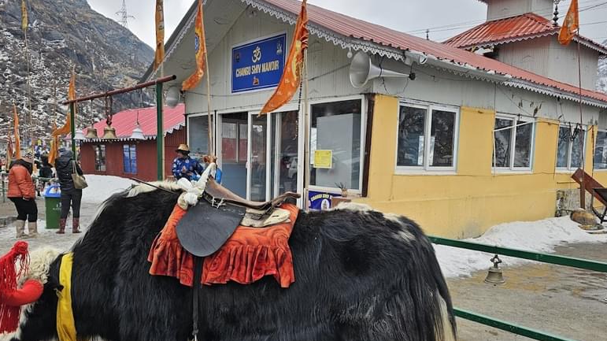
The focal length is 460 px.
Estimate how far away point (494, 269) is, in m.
3.637
